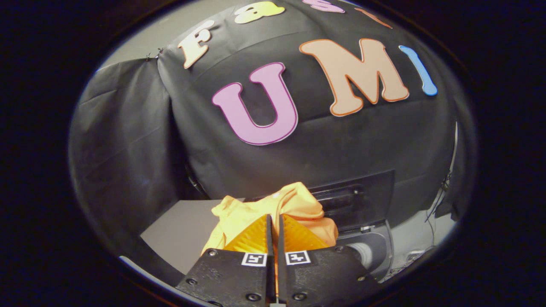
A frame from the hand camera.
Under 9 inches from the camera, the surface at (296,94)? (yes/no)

No

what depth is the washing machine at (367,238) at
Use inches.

Approximately 11.3 inches

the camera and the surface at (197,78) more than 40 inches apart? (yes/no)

No

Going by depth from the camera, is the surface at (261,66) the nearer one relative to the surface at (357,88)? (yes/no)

No

